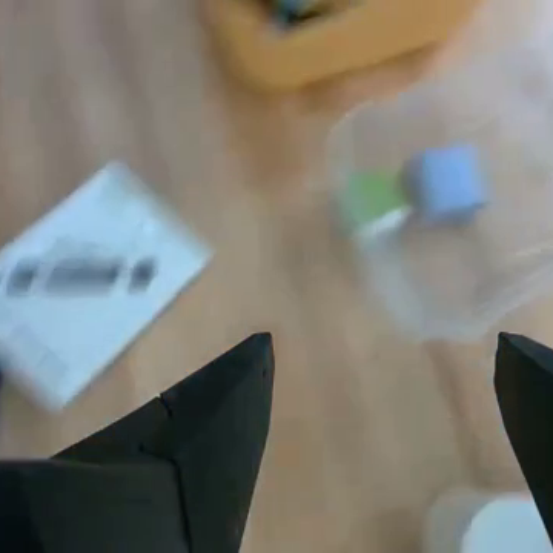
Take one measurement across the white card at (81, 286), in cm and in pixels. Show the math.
Actual span ≈ 8.4 cm
Edge pixels: (26, 231), (132, 337)
Apparent span = √((132 − 26)² + (337 − 231)²) = 150 px
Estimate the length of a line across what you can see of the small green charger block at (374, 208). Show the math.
Actual span ≈ 3.9 cm
Edge pixels: (364, 174), (382, 232)
Apparent span = √((382 − 364)² + (232 − 174)²) = 61 px
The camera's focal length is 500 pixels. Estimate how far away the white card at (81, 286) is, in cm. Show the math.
Distance = focal length × actual span ÷ apparent span = 500 × 8.4 ÷ 150 = 28.0 cm
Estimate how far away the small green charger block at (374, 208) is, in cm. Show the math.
Distance = focal length × actual span ÷ apparent span = 500 × 3.9 ÷ 61 = 32.0 cm
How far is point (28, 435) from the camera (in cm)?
27.7
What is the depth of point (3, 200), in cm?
30.6
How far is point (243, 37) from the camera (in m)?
0.296
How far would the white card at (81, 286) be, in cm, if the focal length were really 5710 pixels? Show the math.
Distance = focal length × actual span ÷ apparent span = 5710 × 8.4 ÷ 150 = 319.8 cm
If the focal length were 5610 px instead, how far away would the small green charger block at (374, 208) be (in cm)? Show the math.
Distance = focal length × actual span ÷ apparent span = 5610 × 3.9 ÷ 61 = 358.7 cm
